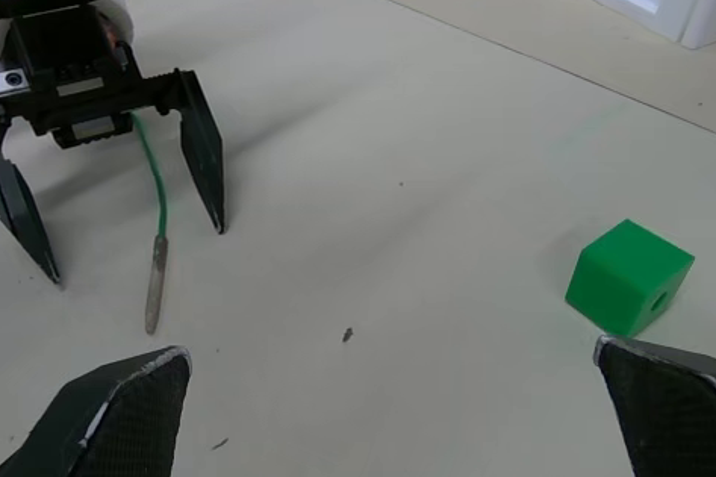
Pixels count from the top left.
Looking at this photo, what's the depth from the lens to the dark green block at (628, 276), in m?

0.215m.

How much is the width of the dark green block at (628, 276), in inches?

1.6in.

